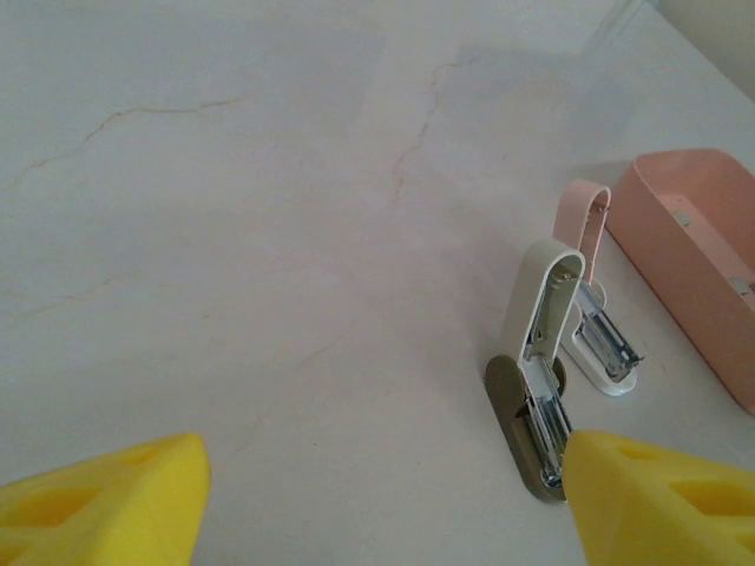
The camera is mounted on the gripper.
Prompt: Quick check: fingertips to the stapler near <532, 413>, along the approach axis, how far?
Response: roughly 8.9 cm

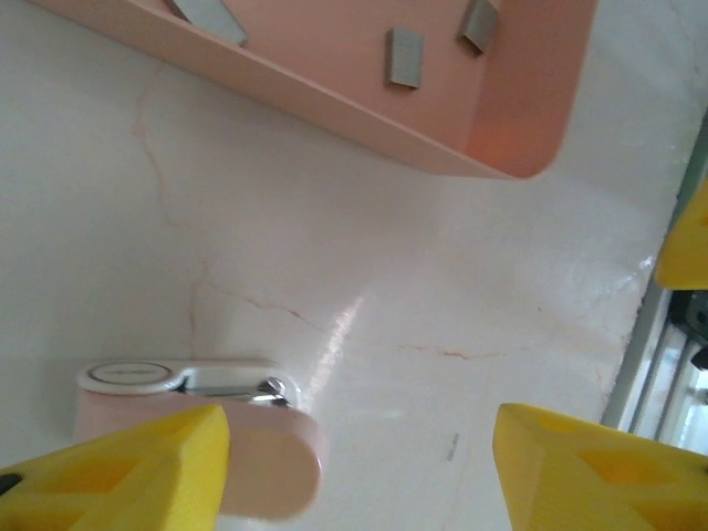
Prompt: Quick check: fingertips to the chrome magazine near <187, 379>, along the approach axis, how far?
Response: roughly 3.2 cm

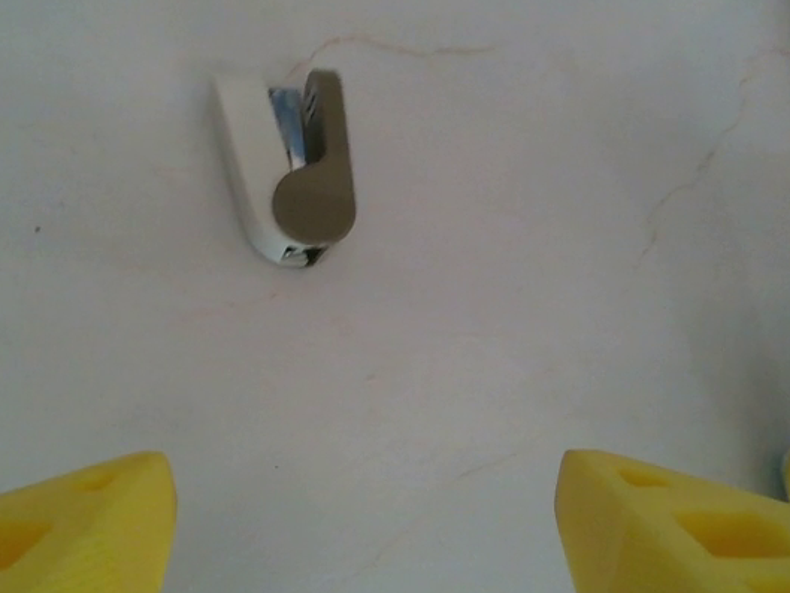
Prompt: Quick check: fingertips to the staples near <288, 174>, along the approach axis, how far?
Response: roughly 10.3 cm

